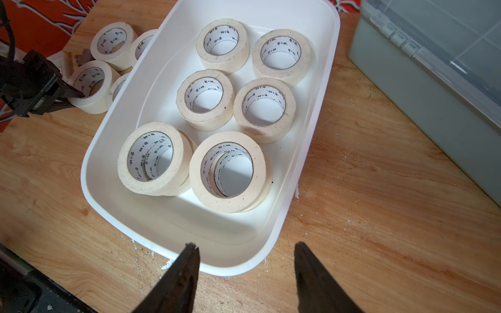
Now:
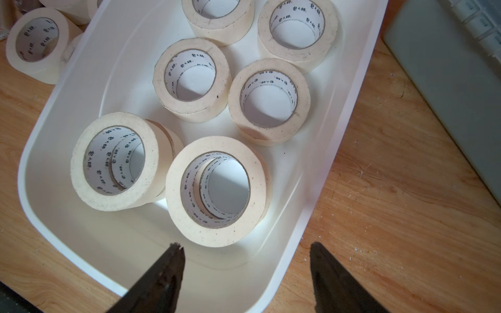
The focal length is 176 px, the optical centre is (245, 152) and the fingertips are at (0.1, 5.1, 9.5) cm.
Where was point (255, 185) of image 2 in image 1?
[257, 163]
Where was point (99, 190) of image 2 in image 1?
[138, 179]
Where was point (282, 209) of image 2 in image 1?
[281, 188]
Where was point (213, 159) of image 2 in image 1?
[223, 153]
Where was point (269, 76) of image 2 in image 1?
[263, 91]
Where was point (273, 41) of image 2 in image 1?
[264, 66]
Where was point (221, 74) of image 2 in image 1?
[227, 91]
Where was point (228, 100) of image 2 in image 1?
[233, 109]
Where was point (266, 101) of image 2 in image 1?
[262, 110]
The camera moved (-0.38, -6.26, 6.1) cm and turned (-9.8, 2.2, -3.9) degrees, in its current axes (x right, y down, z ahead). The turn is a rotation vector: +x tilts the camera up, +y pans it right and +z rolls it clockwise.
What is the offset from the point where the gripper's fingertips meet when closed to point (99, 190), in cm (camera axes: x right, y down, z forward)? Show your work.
Match in image 1: (138, 179)
Lens distortion: small
Without the rotation = (138, 179) rotated by (9.8, -2.2, 3.9) degrees = (129, 141)
Disparity in y = 141 - 190 = -49 px
Pixels from centre = 141 - 152 = -11 px
Depth = (focal length * move down - pixels from centre * move ahead) / disparity = (176 * (-6.26) - (-11) * 6.1) / (-49) = (-1101.76 - (-67.1)) / (-49) = -1034.66 / (-49) = 21.1 cm
Right of the camera ≈ -17.6 cm
Down from the camera ≈ 4.3 cm
From the fingertips = (right, down, depth) - fingertips = (-17.6, 4.3, 21.1) - (0.1, 5.1, 9.5) = (-17.7, -0.8, 11.6) cm
Would the fingertips close on that exact spot? no
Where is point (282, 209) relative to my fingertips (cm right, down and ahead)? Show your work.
Match in image 1: (281, 188)
Lens distortion: small
Without the rotation = (281, 188) rotated by (9.8, -2.2, 3.9) degrees = (272, 159)
Disparity in y = 159 - 209 = -50 px
Pixels from centre = 159 - 152 = 7 px
Depth = (focal length * move down - pixels from centre * move ahead) / disparity = (176 * (-6.26) - 7 * 6.1) / (-50) = (-1101.76 - 42.7) / (-50) = -1144.46 / (-50) = 22.9 cm
Right of the camera ≈ 4.9 cm
Down from the camera ≈ 6.9 cm
From the fingertips = (right, down, depth) - fingertips = (4.9, 6.9, 22.9) - (0.1, 5.1, 9.5) = (4.8, 1.8, 13.4) cm
Would the fingertips close on that exact spot? no
